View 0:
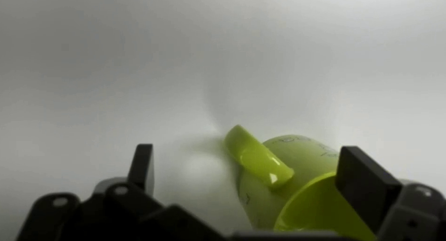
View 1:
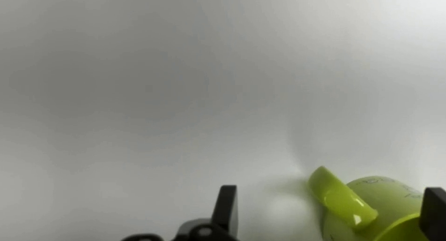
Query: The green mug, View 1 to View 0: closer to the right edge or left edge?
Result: left edge
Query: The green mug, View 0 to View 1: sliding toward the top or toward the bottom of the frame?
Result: toward the bottom
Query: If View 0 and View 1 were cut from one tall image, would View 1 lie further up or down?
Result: up
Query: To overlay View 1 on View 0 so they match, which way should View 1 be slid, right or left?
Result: left
